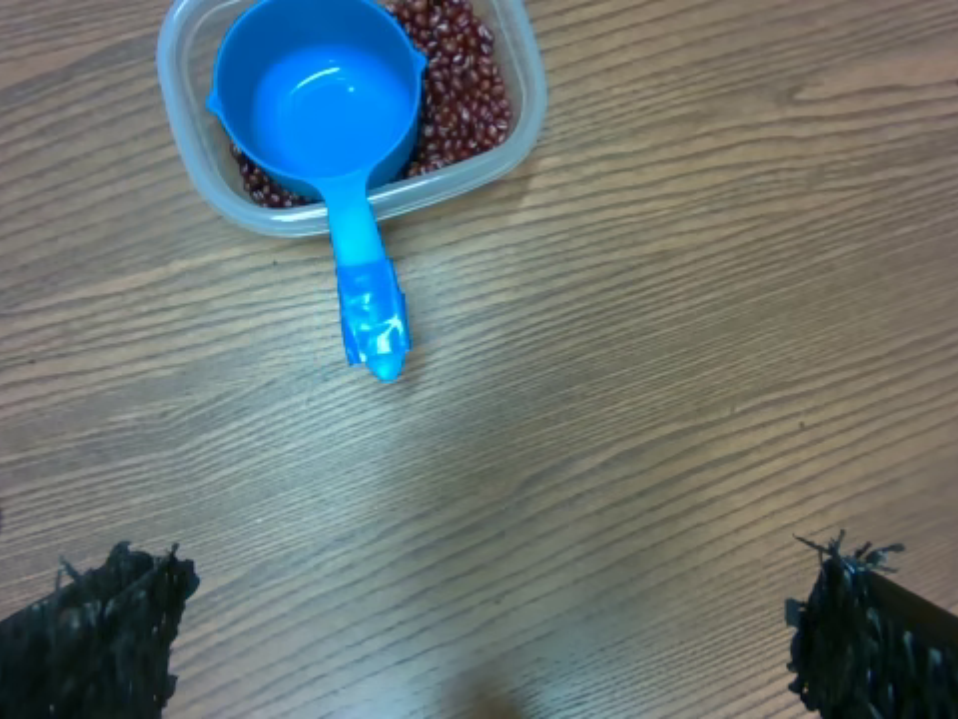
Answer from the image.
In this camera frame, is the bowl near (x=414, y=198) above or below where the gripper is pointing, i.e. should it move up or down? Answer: Up.
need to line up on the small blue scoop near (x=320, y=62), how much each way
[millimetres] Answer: 90 millimeters left, 71 millimeters up.
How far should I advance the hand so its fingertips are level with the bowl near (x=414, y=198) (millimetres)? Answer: 219 millimeters.
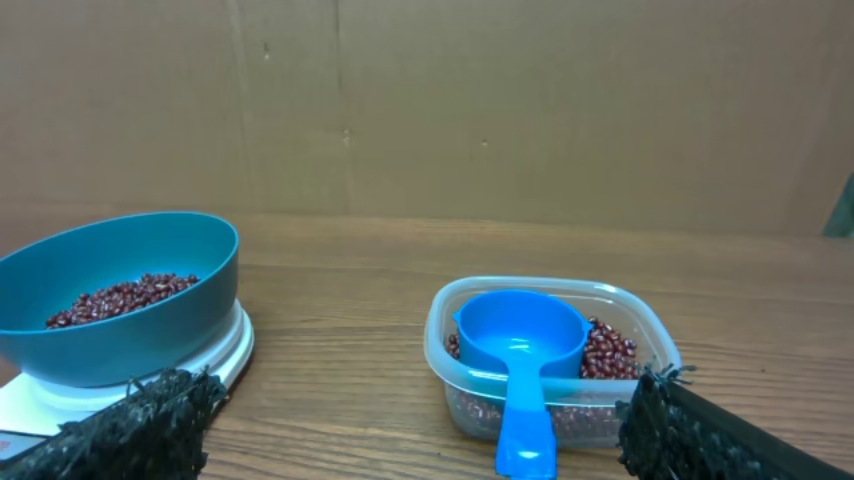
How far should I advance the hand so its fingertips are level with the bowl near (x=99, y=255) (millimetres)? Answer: 258 millimeters.
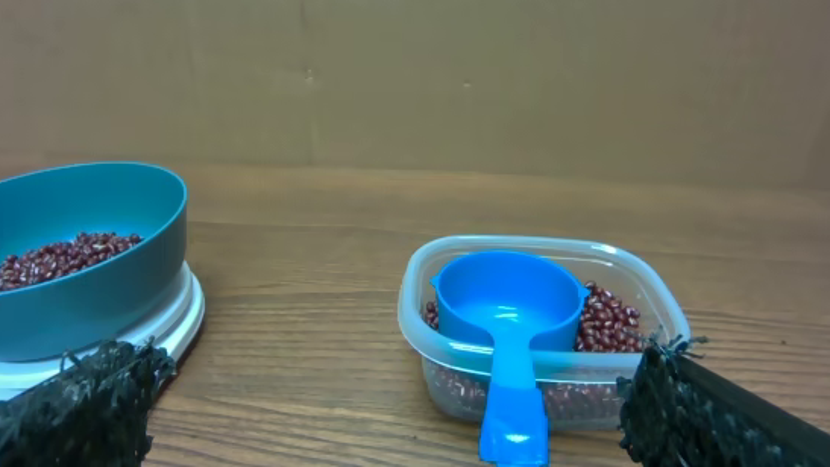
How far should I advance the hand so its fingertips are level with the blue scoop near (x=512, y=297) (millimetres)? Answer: 204 millimeters.
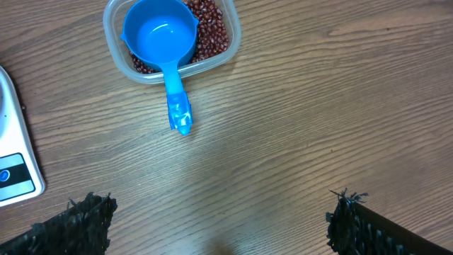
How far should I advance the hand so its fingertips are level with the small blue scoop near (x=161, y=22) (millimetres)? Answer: 278 millimeters.
